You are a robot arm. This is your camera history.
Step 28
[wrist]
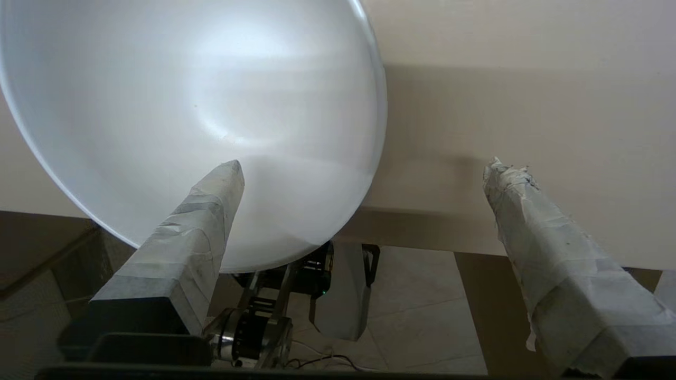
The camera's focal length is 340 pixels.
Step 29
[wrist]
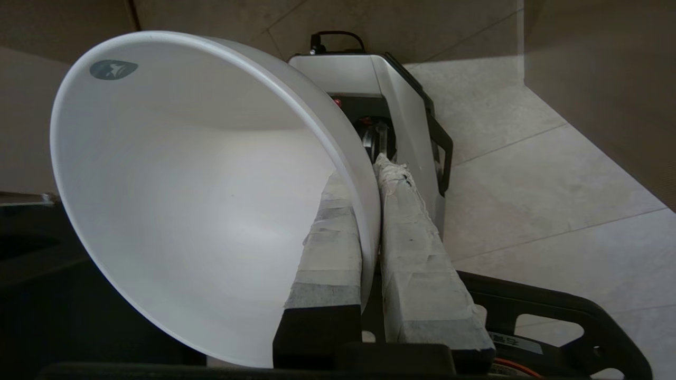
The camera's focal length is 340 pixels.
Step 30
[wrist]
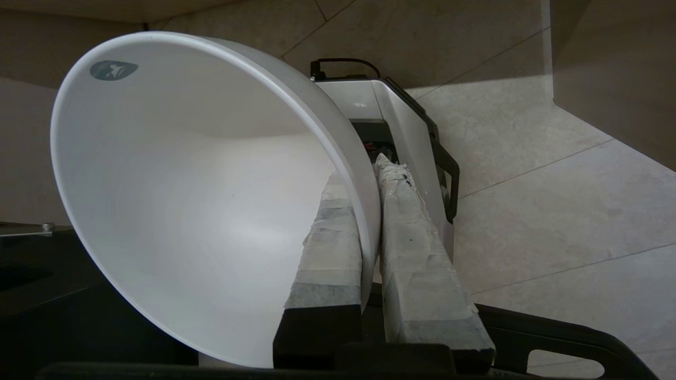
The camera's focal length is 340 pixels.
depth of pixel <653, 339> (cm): 104.8
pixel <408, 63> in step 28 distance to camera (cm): 14.2
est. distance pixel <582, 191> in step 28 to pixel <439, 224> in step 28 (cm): 6.8
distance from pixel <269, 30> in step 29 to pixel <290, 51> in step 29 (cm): 9.9
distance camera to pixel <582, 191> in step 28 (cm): 16.1
